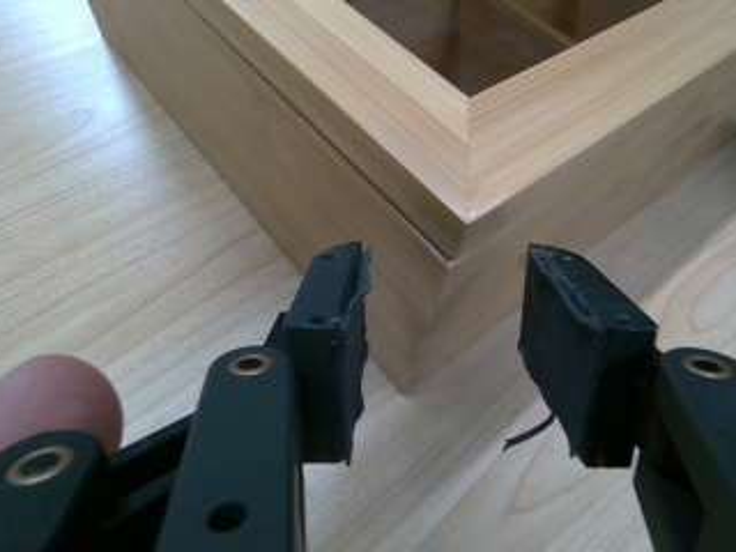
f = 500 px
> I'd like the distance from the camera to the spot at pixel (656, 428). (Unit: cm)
6.7 cm.
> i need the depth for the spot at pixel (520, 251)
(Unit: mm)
125 mm.
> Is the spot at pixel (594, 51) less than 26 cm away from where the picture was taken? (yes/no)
Yes.
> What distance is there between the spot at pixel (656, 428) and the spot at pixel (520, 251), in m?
0.064 m.
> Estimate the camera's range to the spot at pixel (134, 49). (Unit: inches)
8.4 in.
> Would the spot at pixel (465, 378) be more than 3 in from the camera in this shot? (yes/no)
Yes.
